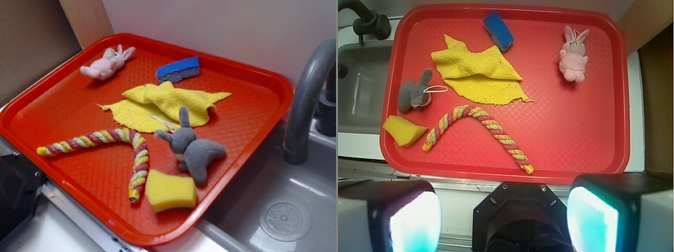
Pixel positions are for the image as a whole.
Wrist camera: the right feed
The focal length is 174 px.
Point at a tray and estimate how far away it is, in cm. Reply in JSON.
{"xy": [574, 147], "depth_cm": 29.3}
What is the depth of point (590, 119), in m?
0.297
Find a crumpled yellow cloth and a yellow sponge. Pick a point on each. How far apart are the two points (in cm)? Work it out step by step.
Crumpled yellow cloth: pixel (477, 73), depth ≈ 28.8 cm
Yellow sponge: pixel (404, 131), depth ≈ 27.7 cm
Difference across the image ≈ 15.3 cm
Depth difference = 28.8 − 27.7 = 1.1 cm
Straight-line distance = √(difference across the image² + depth difference²) = √(15.3² + 1.1²) = 15.3 cm
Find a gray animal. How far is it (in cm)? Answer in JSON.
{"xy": [414, 93], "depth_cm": 27.3}
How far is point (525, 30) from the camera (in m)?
0.314
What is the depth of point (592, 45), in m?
0.310
